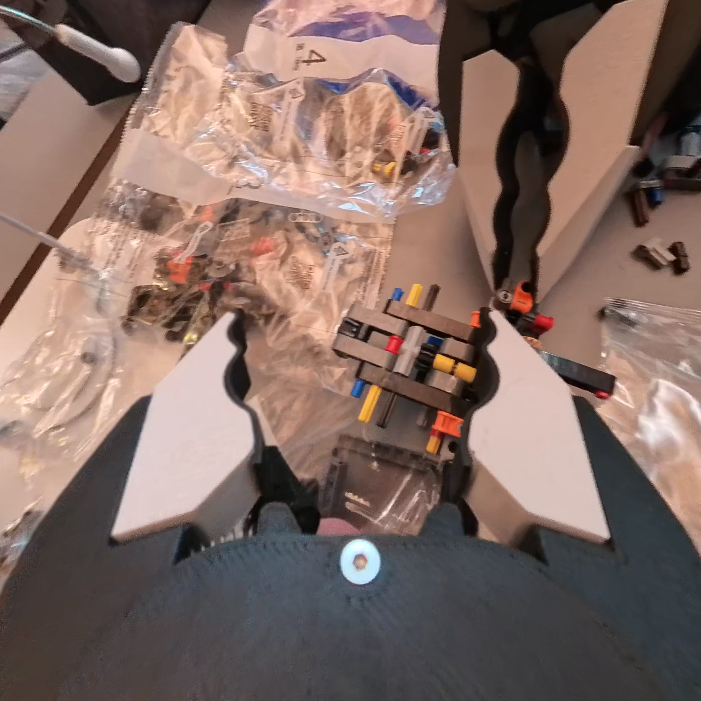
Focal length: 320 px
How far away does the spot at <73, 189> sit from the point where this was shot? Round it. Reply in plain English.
The range from the camera to the spot at <73, 189> is 0.30 m.
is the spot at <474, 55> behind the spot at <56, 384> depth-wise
no
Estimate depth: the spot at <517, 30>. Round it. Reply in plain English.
The camera is separated from the spot at <517, 30> by 0.12 m.
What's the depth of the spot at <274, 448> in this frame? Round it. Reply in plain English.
The spot at <274, 448> is at a depth of 0.17 m.
